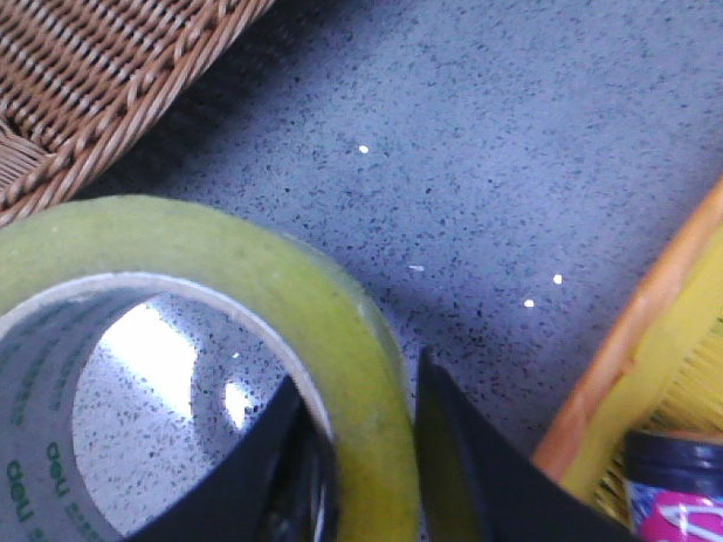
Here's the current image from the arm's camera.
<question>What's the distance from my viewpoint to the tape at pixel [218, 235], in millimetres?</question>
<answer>106 mm</answer>
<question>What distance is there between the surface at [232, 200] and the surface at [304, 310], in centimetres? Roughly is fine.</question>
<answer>17 cm</answer>
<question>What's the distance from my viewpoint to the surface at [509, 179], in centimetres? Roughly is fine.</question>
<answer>27 cm</answer>
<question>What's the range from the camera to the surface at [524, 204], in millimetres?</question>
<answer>270 mm</answer>
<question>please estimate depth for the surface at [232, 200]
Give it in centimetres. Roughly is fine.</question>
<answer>26 cm</answer>
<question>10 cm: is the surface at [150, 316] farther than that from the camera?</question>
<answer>yes</answer>
